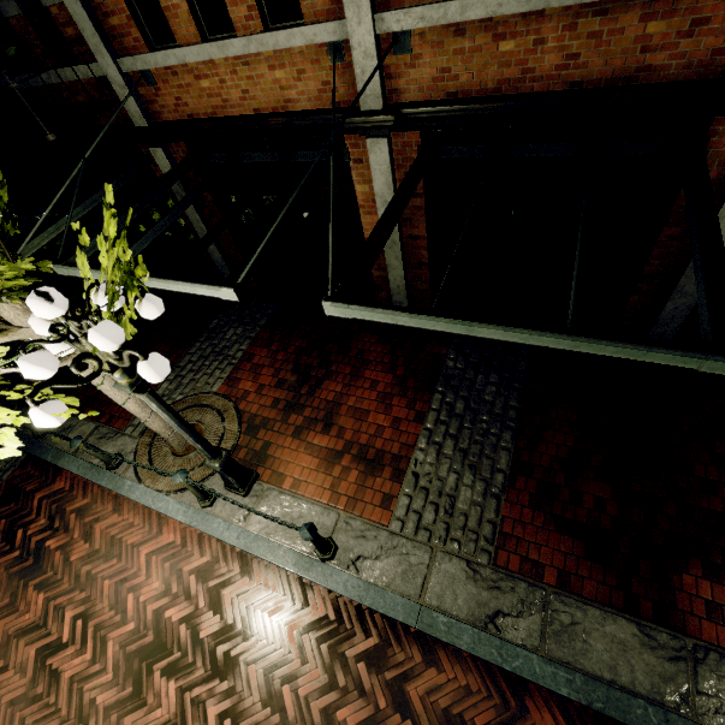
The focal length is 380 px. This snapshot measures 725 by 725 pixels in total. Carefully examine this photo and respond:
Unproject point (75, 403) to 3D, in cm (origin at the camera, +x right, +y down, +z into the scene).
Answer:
(-247, 36, 326)

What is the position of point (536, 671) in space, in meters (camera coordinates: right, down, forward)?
(1.72, 3.06, 3.78)

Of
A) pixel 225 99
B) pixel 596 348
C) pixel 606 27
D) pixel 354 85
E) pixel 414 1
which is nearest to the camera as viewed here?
pixel 596 348

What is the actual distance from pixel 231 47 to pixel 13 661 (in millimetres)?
8276

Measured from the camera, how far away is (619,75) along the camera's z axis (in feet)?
12.5

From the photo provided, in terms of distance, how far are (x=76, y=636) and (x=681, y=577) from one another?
7225 millimetres

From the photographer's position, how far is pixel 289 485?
552 centimetres

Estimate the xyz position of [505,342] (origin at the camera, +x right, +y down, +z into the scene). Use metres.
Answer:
(2.36, -0.33, 6.41)

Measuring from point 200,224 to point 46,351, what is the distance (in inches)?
209

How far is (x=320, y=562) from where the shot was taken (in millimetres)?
4766

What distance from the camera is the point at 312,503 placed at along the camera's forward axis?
528 cm

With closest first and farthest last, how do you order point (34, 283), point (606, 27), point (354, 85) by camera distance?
point (606, 27), point (354, 85), point (34, 283)

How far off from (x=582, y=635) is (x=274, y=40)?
7.39 meters

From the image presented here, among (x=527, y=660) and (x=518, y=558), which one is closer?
(x=527, y=660)

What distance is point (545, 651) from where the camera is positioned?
12.7ft

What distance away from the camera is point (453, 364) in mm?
6308

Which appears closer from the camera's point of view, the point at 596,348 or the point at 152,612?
the point at 596,348

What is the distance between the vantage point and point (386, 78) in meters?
4.57

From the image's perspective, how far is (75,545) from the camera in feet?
18.6

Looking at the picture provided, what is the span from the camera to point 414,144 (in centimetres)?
503

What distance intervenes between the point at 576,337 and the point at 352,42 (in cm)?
401

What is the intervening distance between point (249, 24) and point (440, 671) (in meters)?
7.65

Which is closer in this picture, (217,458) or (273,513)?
(217,458)
